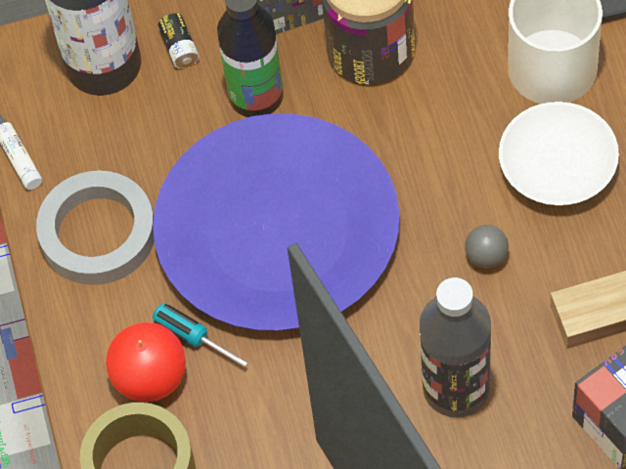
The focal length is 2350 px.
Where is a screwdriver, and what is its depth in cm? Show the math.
Pixel: (187, 329)
Opposite edges: (155, 310), (246, 365)
Size in pixels = √((246 - 155)² + (365 - 310)²) = 106 px
True size ≈ 10.0 cm
Depth = focal length × true size / size in pixels = 2350 × 10.0 / 106 = 221.7 cm
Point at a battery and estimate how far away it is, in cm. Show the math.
Pixel: (178, 40)
Opposite edges: (167, 15), (189, 66)
Size in pixels = √((189 - 167)² + (66 - 15)²) = 56 px
True size ≈ 5.6 cm
Depth = focal length × true size / size in pixels = 2350 × 5.6 / 56 = 235.0 cm
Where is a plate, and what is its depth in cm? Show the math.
Pixel: (270, 208)
Opposite edges: (160, 263), (390, 178)
Size in pixels = √((390 - 160)² + (263 - 178)²) = 245 px
True size ≈ 23.2 cm
Depth = focal length × true size / size in pixels = 2350 × 23.2 / 245 = 222.5 cm
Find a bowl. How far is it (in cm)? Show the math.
Pixel: (558, 153)
Opposite edges: (499, 153), (617, 153)
Size in pixels = 617 - 499 = 118 px
True size ≈ 11.1 cm
Depth = focal length × true size / size in pixels = 2350 × 11.1 / 118 = 221.1 cm
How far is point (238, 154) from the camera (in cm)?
225.5
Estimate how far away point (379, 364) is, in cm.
215.3
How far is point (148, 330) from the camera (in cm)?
211.3
